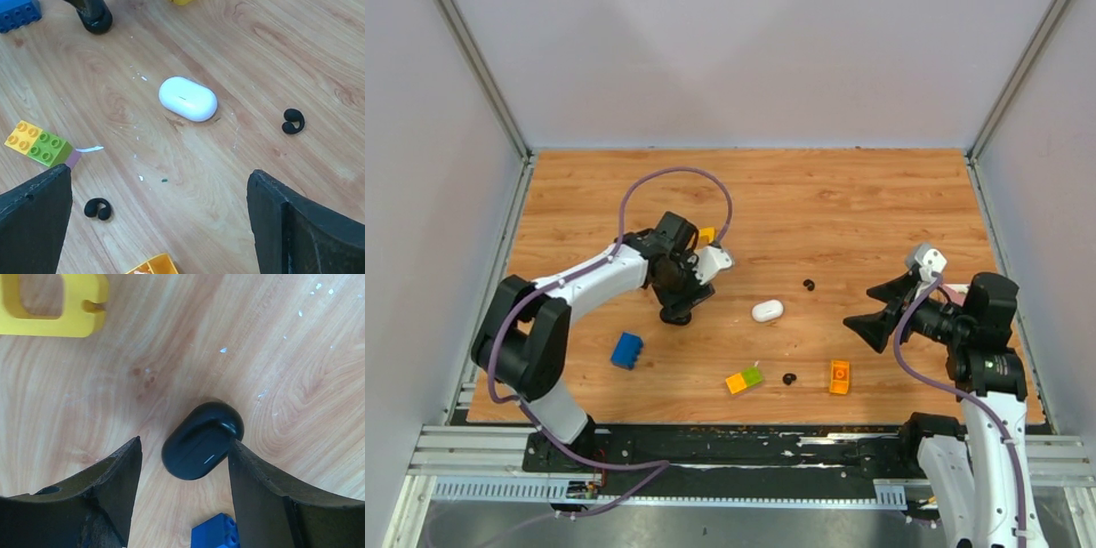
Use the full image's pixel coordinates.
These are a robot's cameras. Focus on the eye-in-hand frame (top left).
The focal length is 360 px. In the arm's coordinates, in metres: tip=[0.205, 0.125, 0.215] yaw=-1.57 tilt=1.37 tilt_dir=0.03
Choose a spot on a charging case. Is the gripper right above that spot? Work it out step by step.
Charging case: pixel (187, 98)
Where the gripper would land: (196, 255)
Offset right in the picture ~ -0.003 m
Offset up in the picture ~ 0.154 m
Picture right, in the arm's axes = (cos(yaw), sin(yaw)) = (cos(-1.57), sin(-1.57)) = (0.001, -1.000)
Picture up, in the arm's axes = (-sin(yaw), cos(yaw)) = (1.000, 0.001)
Move = offset right * picture right + offset up * picture up = -0.003 * (0.001, -1.000) + 0.154 * (1.000, 0.001) = (0.154, 0.003) m
Goal = tip + move = (0.205, 0.125) + (0.154, 0.003) = (0.359, 0.128) m
Length of the move = sqrt(0.154**2 + 0.003**2) = 0.154 m
Lined up (within 0.02 m)? 0.154 >= 0.02, so no
